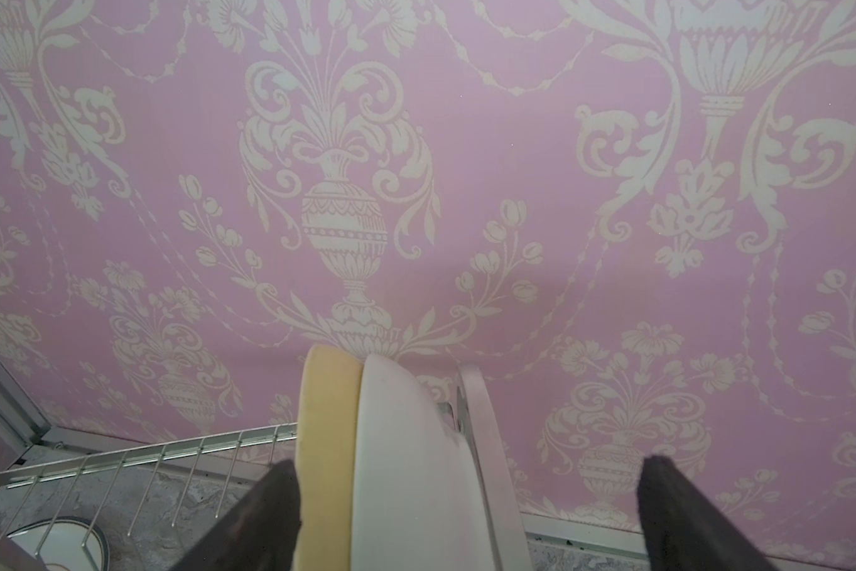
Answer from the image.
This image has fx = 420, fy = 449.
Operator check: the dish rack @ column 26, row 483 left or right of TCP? With respect to the fingers, the dish rack @ column 26, row 483 is located on the left.
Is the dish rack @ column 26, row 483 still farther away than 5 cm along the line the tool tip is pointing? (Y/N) Y
